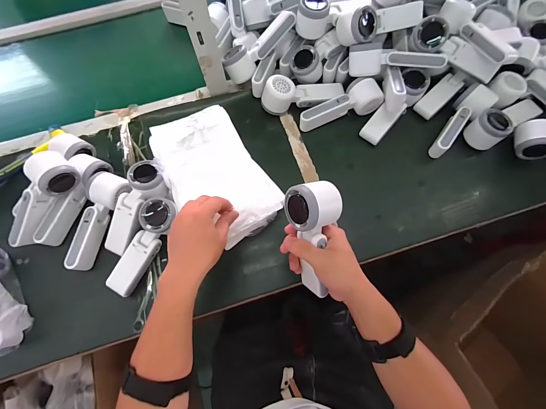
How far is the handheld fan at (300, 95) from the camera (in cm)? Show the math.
Endpoints: (266, 82), (344, 93)
True span ≈ 15.3 cm
Apparent span = √((344 − 266)² + (93 − 82)²) = 79 px
Focal length ≈ 280 px
Depth = focal length × true span / apparent span = 280 × 15.3 / 79 = 54.2 cm
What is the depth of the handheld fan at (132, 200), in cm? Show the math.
Endpoints: (162, 175), (104, 246)
True span ≈ 15.4 cm
Apparent span = √((162 − 104)² + (246 − 175)²) = 92 px
Depth = focal length × true span / apparent span = 280 × 15.4 / 92 = 46.9 cm
